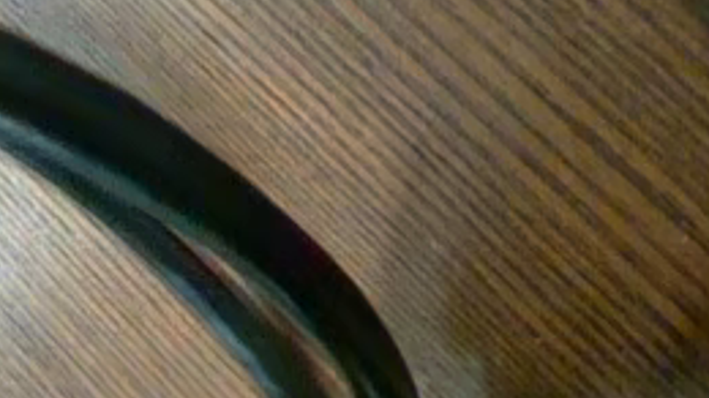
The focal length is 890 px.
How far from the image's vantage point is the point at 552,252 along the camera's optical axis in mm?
90

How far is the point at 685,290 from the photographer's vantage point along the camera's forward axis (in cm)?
8.4

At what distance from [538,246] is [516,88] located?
0.017m

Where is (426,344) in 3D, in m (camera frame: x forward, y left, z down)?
(0.104, -0.009, 0.017)

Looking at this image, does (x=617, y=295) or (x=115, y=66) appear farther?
(x=115, y=66)

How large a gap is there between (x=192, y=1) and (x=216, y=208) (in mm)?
25

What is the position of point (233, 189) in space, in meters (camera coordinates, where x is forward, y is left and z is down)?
(0.108, 0.014, -0.001)

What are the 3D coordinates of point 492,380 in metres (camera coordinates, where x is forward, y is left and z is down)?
(0.101, -0.016, 0.020)

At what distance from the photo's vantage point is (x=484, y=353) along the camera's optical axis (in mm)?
100

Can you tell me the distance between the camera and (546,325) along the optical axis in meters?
0.094

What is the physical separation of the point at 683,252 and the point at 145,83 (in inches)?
2.61

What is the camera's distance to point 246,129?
10.5cm

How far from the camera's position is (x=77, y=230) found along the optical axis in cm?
12.8

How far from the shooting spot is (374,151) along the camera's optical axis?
97 mm

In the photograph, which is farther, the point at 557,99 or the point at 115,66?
the point at 115,66

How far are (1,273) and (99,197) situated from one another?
30mm

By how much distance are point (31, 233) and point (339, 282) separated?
55mm

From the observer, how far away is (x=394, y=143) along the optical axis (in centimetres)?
9.5

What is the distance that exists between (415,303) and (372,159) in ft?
0.058

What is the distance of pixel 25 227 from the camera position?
13.4 centimetres
